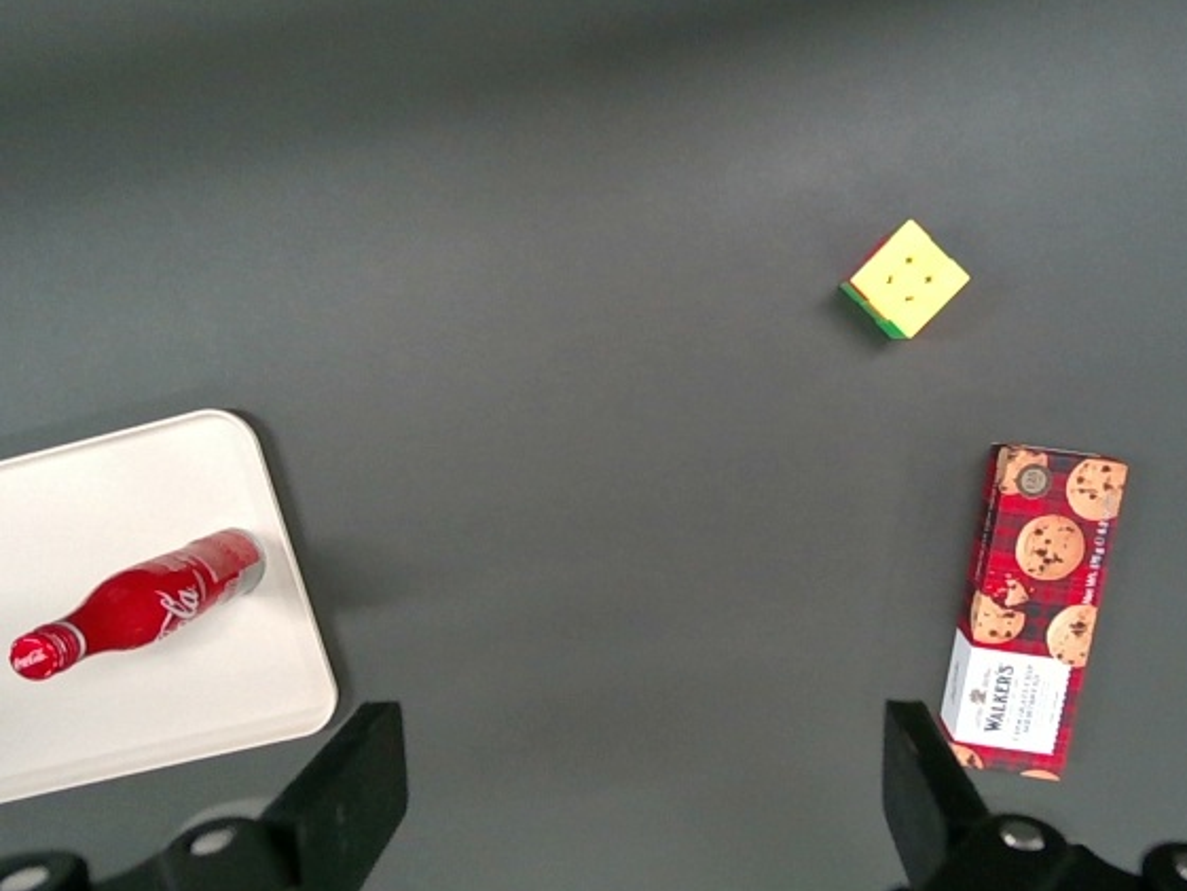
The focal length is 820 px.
gripper opening for the bottle: 51 millimeters
longest side of the bottle: 180 millimeters
depth reading for the bottle: 509 millimeters
viewer distance to the tray: 653 millimeters
